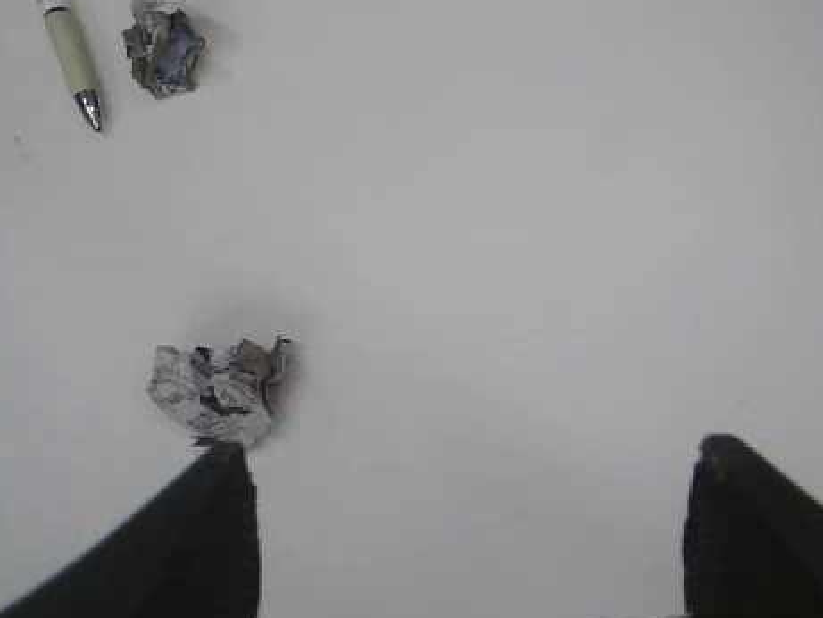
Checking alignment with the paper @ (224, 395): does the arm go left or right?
Pretty sure it's left.
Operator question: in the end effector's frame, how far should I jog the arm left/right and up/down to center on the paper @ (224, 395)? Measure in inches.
Go 3.3 in to the left and 3.7 in down.
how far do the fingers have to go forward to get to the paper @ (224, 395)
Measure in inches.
6.7 in or so.
